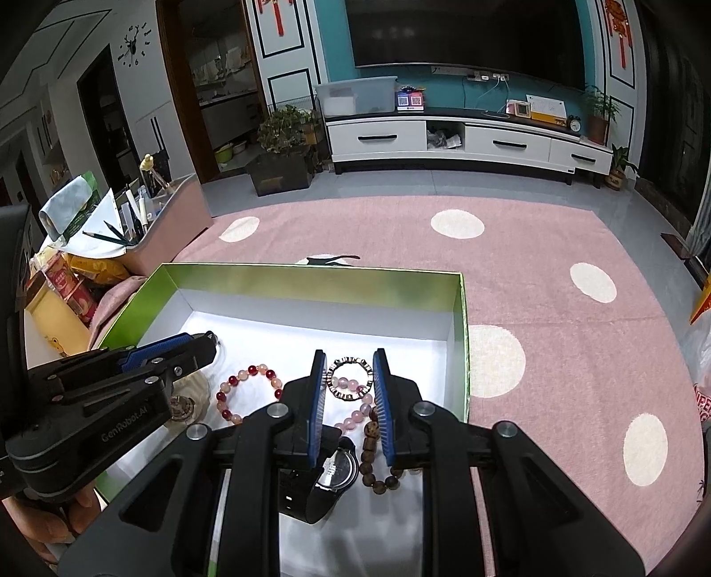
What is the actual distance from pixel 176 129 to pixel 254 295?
2646 mm

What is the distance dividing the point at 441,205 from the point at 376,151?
137.2 centimetres

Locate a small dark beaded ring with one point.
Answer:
(349, 362)

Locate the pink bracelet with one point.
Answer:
[357,416]

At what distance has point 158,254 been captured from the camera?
347 mm

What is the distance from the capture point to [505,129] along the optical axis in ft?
4.099

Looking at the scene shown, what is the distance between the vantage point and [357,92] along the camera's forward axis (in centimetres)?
130.6

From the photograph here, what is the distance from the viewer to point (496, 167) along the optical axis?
1458 mm

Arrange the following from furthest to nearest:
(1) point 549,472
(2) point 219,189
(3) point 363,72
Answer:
(2) point 219,189 > (3) point 363,72 > (1) point 549,472

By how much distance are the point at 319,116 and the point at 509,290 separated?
1.809m

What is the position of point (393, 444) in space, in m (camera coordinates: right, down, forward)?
(0.012, 0.043, 0.066)

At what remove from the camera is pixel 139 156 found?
201.2 cm

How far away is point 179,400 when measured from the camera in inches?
6.50

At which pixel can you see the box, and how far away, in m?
(462, 355), 0.126 m

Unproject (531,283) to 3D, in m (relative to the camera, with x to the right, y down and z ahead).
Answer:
(0.187, -0.005, 0.241)

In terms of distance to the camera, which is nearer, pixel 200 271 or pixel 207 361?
pixel 207 361

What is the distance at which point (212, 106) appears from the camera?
223.9 cm

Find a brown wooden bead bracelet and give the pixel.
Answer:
(378, 462)

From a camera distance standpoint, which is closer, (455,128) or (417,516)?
(417,516)

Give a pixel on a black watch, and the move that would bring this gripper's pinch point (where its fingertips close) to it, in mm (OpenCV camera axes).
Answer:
[329, 480], offset (-15, 82, 9)

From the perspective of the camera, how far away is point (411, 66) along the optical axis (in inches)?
52.44

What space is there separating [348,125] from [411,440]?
5.600 ft
